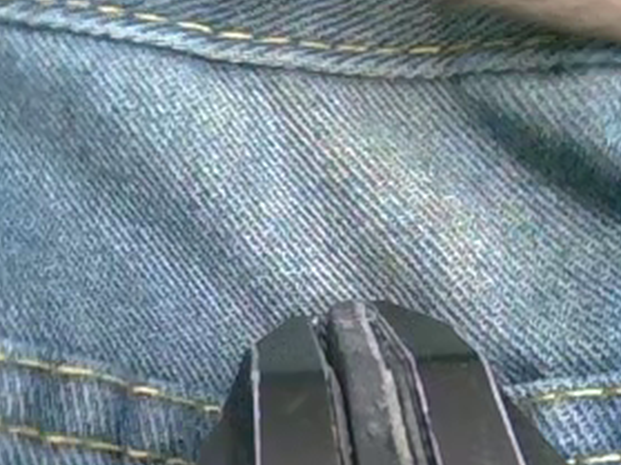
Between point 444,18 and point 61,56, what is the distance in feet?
0.149

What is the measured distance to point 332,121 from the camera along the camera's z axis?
106mm

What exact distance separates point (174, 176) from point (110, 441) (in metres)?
0.031

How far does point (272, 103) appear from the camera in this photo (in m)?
0.106

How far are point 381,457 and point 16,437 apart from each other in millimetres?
43

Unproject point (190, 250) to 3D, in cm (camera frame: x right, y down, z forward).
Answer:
(-1.4, 0.2, 10.1)

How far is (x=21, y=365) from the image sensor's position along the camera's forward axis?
9.3 centimetres

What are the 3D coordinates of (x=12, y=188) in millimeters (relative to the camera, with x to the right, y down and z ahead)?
(-35, -5, 101)

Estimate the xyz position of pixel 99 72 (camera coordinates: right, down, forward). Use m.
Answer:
(-0.025, -0.019, 0.104)

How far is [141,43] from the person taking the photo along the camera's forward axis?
0.344ft

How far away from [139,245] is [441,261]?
35mm

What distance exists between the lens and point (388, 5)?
0.351 ft

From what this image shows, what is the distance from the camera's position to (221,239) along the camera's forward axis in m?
0.101

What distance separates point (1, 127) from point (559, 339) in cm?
6.9

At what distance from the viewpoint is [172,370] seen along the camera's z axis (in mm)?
95

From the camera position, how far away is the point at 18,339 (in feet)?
0.310

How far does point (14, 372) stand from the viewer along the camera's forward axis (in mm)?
93
